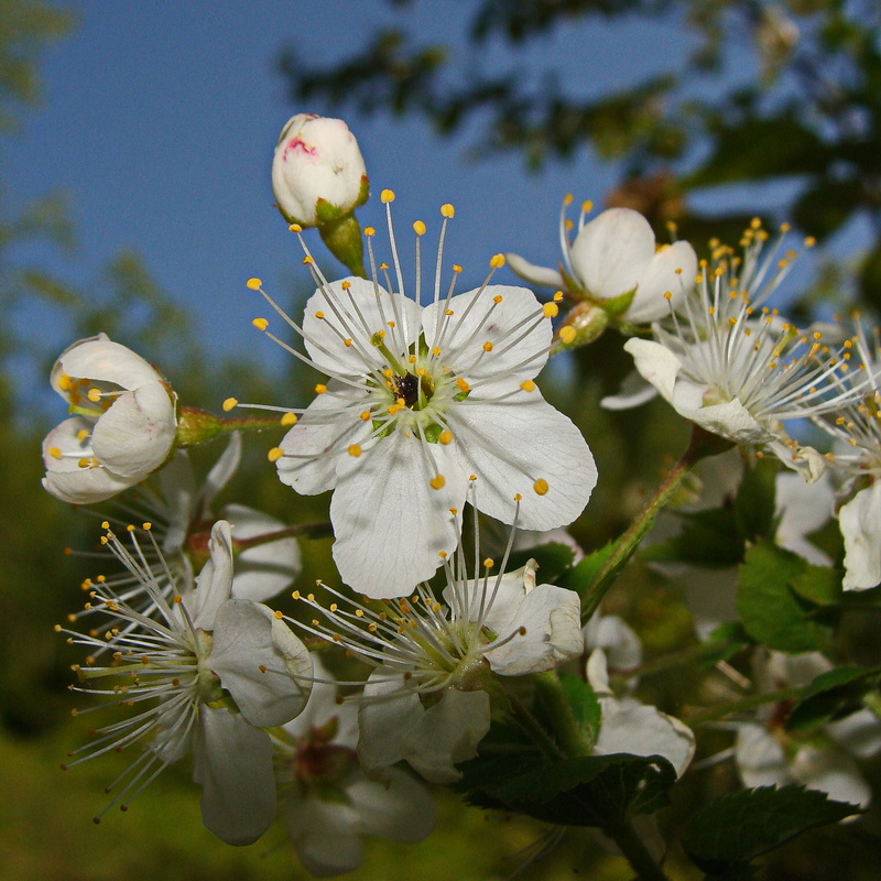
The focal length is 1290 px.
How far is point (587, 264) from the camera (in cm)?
7.5
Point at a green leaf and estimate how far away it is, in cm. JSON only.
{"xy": [572, 786], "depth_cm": 5.6}
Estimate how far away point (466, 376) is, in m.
0.07
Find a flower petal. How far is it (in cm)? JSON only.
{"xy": [394, 514], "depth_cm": 6.3}
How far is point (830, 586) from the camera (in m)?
0.07
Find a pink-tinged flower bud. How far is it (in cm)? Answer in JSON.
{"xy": [317, 171], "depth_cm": 7.0}
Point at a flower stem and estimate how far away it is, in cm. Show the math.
Pixel: (648, 518)
Edges: (582, 617), (709, 434)
Span in pixels = sqrt((709 - 582)^2 + (617 - 434)^2) = 223 px
Actual span ≈ 1.1 cm
Depth = focal length * actual span / span in pixels = 1290 * 1.1 / 223 = 6.4 cm
